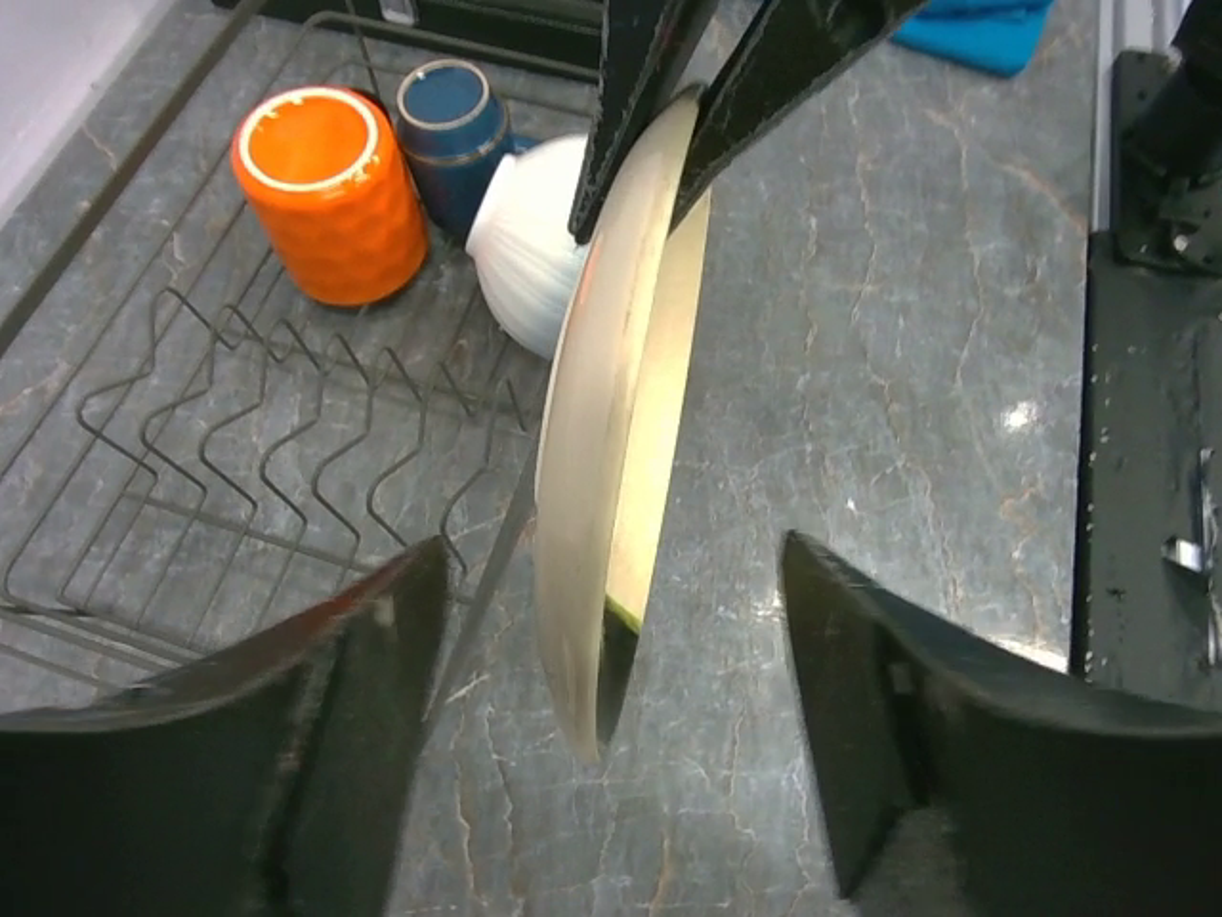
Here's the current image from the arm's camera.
the round pale plate located at (617, 386) is the destination; in depth from the camera, the blue cloth located at (990, 37) goes closer
The horizontal direction the blue cloth located at (990, 37) must move in the image to reach the dark blue mug is left.
Vertical direction in the photo, the blue cloth located at (990, 37) to the round pale plate located at (617, 386): down.
Carrying the orange cup to the blue cloth located at (990, 37) means a horizontal move to the right in the frame.
If the orange cup were picked up and set down at the round pale plate located at (617, 386), it would have traveled across the image to the right.
toward the round pale plate located at (617, 386), the camera-relative depth direction for the dark blue mug: closer
Looking at the image, the dark blue mug is positioned relative to the round pale plate located at (617, 386) in this vertical direction: up.
